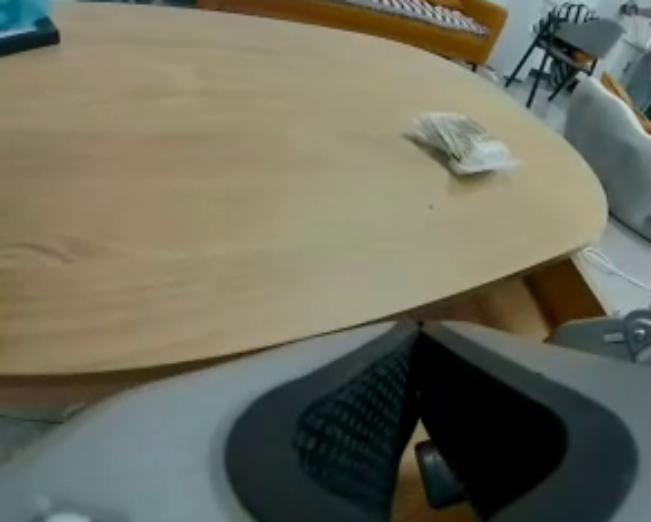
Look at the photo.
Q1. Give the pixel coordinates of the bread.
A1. I can't spot any bread.

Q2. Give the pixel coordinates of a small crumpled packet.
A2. (x=462, y=143)

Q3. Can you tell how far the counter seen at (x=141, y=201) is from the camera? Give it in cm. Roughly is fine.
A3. ~20 cm

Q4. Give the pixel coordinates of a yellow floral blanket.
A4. The camera can't see the yellow floral blanket from here.

